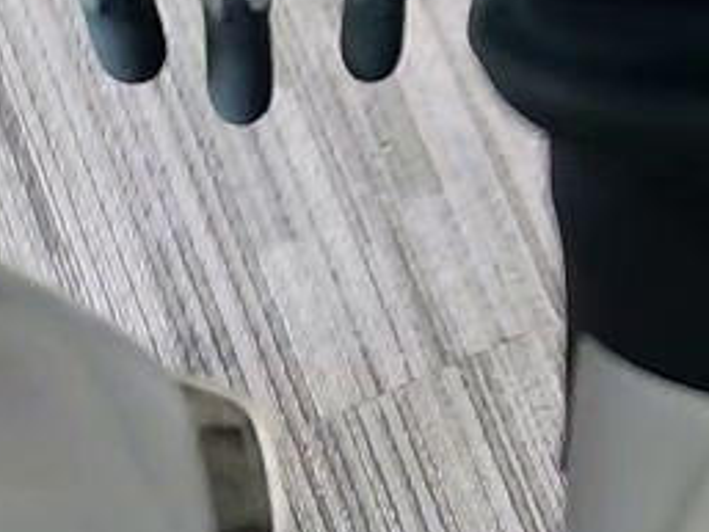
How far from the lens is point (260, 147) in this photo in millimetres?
499

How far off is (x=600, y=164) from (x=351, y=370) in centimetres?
43.7

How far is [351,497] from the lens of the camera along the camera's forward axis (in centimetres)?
47.1

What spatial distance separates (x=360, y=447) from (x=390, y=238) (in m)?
0.128

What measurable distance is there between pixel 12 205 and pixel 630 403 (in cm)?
42.7

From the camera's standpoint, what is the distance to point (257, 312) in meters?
0.474

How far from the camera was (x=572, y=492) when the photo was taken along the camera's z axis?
0.073 metres

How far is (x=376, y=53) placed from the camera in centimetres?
18.4

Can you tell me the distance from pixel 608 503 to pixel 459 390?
17.62 inches

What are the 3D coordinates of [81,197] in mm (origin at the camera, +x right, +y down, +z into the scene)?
(-151, -38, 452)

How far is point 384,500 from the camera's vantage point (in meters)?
0.478

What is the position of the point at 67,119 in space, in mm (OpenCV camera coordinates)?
(-161, -83, 460)

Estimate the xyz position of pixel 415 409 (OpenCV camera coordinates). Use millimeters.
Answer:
(36, 84, 497)

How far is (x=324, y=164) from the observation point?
1.680 ft

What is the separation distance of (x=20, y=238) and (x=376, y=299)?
205 millimetres

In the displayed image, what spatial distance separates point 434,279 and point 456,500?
5.17 inches

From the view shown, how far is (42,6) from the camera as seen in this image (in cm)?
46.8

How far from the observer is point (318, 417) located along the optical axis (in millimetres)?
473
